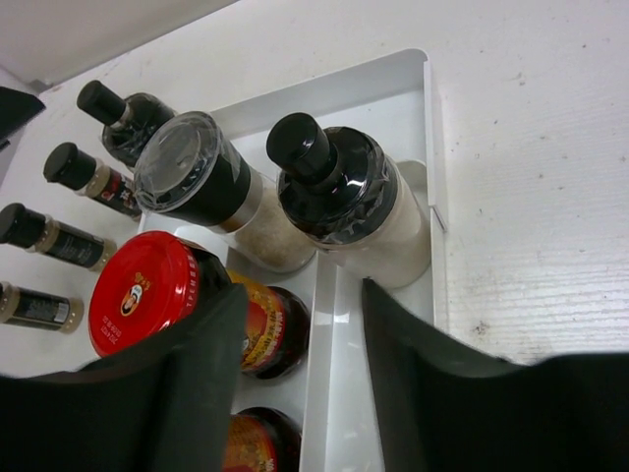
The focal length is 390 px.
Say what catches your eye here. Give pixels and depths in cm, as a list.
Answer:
- white bottle (378, 221): 18.7 cm

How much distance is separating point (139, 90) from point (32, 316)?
32.8cm

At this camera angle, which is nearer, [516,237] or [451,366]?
[451,366]

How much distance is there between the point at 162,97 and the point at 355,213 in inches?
16.87

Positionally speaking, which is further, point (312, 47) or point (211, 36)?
point (211, 36)

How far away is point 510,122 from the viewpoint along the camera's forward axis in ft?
0.911

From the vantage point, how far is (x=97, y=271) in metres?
0.426

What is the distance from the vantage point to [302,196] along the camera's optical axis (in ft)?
0.601

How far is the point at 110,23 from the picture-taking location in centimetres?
59.2

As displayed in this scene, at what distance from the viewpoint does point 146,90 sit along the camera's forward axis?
0.529 m

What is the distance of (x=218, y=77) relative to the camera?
461 millimetres

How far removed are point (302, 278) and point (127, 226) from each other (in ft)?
0.814

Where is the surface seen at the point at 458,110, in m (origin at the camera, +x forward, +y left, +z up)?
(0.300, -0.111, 0.100)

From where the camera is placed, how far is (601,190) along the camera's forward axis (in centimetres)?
23.5

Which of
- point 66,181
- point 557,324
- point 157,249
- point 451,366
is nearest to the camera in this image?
point 451,366

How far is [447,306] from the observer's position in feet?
0.825

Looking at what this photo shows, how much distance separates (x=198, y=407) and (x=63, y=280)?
1.515 feet

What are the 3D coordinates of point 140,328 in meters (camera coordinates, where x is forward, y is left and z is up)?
(0.172, 0.079, -0.040)
